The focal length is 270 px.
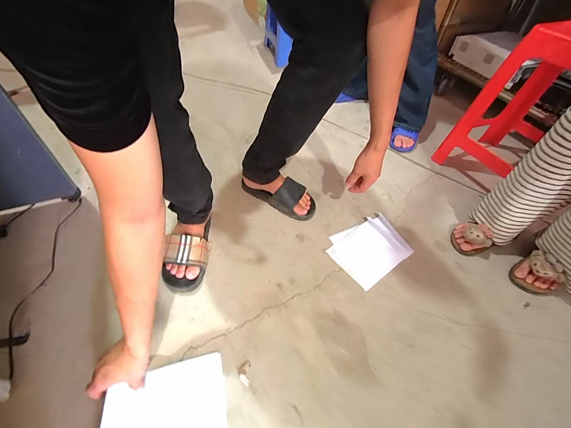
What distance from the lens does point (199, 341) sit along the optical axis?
56.5cm

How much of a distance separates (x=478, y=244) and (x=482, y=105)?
420 millimetres

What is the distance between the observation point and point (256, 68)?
55.05 inches

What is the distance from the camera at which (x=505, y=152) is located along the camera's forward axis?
1.025 metres

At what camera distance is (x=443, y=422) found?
19.26 inches

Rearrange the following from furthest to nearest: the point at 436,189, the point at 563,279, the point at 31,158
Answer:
the point at 436,189 > the point at 31,158 > the point at 563,279

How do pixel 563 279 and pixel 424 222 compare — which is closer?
pixel 563 279

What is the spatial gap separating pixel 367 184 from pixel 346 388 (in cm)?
42.8

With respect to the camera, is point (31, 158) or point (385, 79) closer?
point (385, 79)

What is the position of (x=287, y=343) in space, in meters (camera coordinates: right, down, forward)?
(0.004, 0.274, 0.572)

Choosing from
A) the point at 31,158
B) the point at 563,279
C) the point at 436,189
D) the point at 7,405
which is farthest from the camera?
the point at 436,189

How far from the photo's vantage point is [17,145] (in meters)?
0.678

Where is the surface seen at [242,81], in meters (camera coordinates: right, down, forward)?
(-0.209, -0.644, 1.316)

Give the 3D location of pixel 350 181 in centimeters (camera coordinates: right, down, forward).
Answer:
(15.6, -7.7, 64.7)

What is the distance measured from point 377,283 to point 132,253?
55.2cm

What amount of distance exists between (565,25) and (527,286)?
1.989 feet

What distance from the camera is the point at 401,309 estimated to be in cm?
62.3

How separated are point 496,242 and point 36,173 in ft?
4.146

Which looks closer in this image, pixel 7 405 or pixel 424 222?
pixel 7 405

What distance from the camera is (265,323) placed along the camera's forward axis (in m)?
0.598

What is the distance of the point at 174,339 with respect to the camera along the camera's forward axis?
1.858 feet

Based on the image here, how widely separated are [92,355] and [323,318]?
1.573ft

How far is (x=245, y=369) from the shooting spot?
0.532 m
